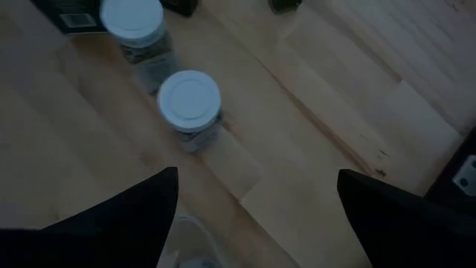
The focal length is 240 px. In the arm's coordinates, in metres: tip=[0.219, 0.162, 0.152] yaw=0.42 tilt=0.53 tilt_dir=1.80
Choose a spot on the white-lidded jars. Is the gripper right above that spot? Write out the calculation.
White-lidded jars: pixel (189, 104)
Going straight down, the gripper lands at: (232, 175)
Offset right in the image ≈ -0.040 m
Offset up in the image ≈ 0.051 m
Image right, in the arm's axes = (cos(yaw), sin(yaw)) = (cos(0.42), sin(0.42)) = (0.913, 0.408)
Image up, in the arm's axes = (-sin(yaw), cos(yaw)) = (-0.408, 0.913)
Move = offset right × image right + offset up × image up = -0.040 × (0.913, 0.408) + 0.051 × (-0.408, 0.913) = (-0.057, 0.030) m
New position = tip + move = (0.219, 0.162) + (-0.057, 0.030) = (0.162, 0.192) m
Distance to move = √((-0.057)² + 0.030²) = 0.064 m
Lined up (within 0.02 m)? 0.064 ≥ 0.02, so no
